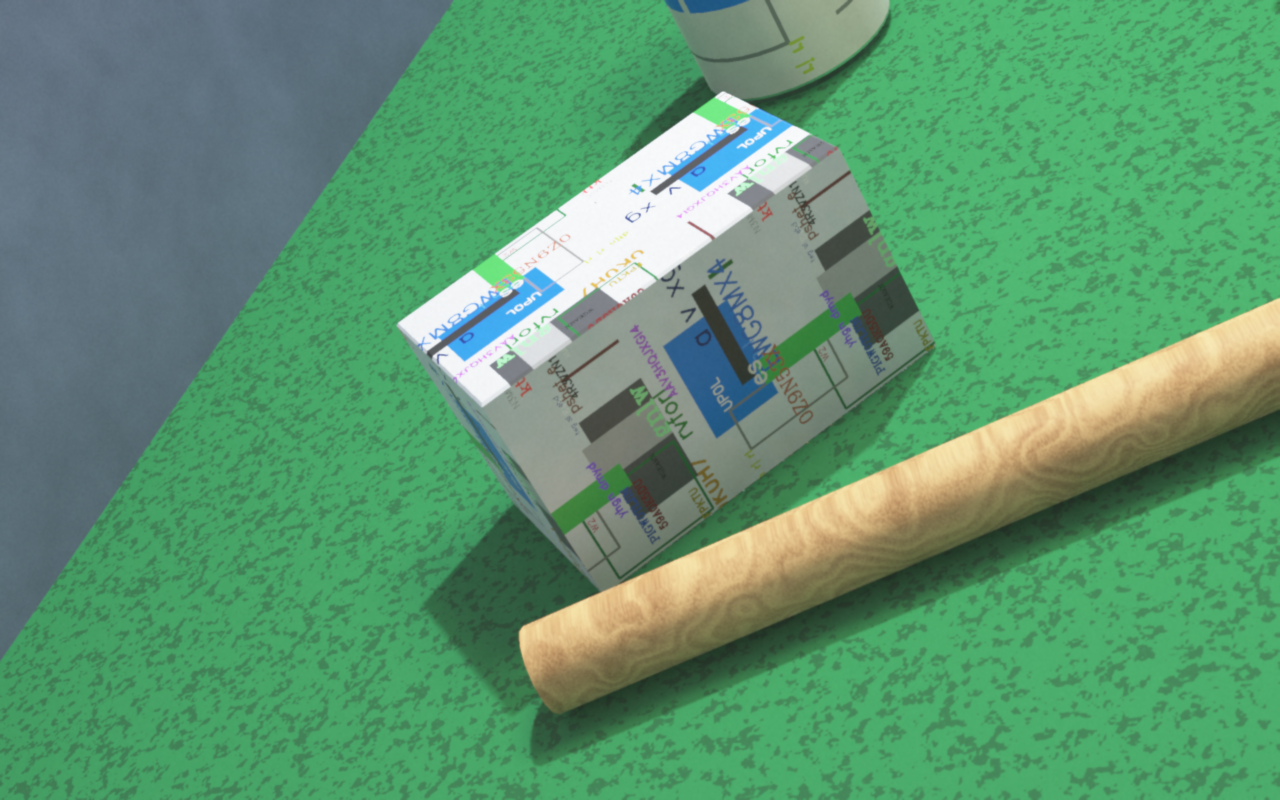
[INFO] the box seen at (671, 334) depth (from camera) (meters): 0.60
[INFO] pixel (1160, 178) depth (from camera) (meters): 0.65
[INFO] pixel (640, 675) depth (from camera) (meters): 0.57
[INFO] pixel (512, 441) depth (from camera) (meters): 0.59
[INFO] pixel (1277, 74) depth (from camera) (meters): 0.66
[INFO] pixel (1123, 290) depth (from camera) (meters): 0.61
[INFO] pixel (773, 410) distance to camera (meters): 0.62
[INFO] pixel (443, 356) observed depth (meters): 0.61
